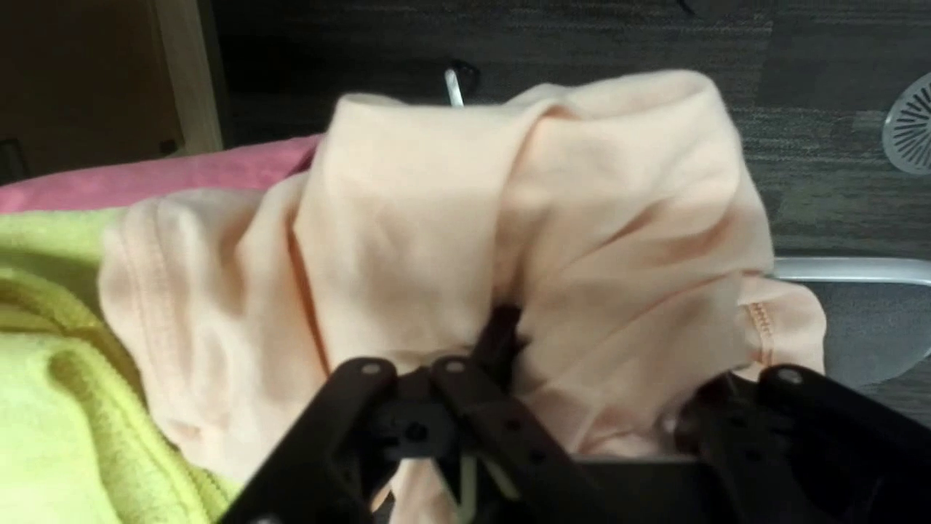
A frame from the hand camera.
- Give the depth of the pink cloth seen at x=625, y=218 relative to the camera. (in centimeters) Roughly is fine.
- 13 cm
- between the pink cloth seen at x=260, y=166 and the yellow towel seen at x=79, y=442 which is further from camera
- the pink cloth
